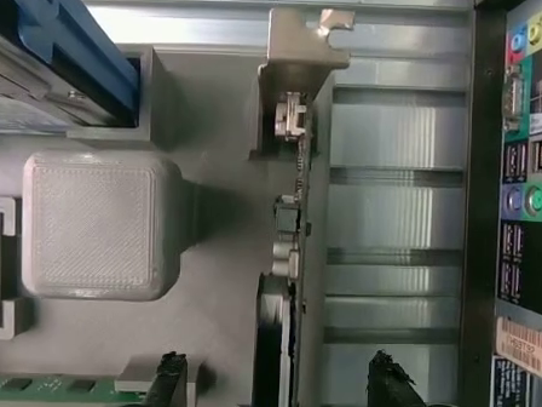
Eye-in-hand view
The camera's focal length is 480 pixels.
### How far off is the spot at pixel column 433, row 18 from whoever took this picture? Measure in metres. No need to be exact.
Roughly 0.24 metres from the viewpoint.

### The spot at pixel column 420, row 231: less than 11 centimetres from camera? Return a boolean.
false

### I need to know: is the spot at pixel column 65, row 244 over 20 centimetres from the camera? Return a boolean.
false

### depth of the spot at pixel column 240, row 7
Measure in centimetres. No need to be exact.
Looks like 24 centimetres.

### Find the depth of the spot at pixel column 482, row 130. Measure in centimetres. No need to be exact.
Approximately 22 centimetres.

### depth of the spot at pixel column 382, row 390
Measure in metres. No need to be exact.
The camera is 0.13 metres from the spot at pixel column 382, row 390.

